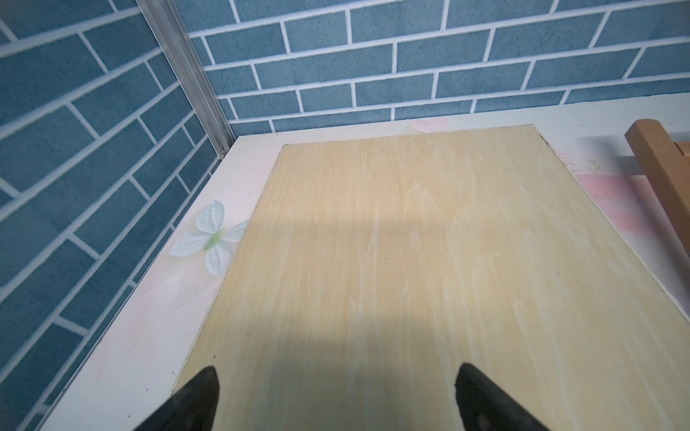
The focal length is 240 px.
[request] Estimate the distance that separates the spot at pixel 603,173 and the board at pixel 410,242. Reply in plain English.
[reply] Measured point to point, the spot at pixel 603,173 and the board at pixel 410,242 are 0.210 m apart.
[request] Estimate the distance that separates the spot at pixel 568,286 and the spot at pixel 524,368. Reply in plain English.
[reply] Measured point to point, the spot at pixel 568,286 and the spot at pixel 524,368 are 0.068 m apart.
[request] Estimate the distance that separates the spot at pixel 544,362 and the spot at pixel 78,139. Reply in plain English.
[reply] Measured point to point, the spot at pixel 544,362 and the spot at pixel 78,139 are 0.434 m apart.
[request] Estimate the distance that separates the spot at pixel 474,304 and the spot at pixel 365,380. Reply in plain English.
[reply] Measured point to point, the spot at pixel 474,304 and the spot at pixel 365,380 are 0.086 m apart.
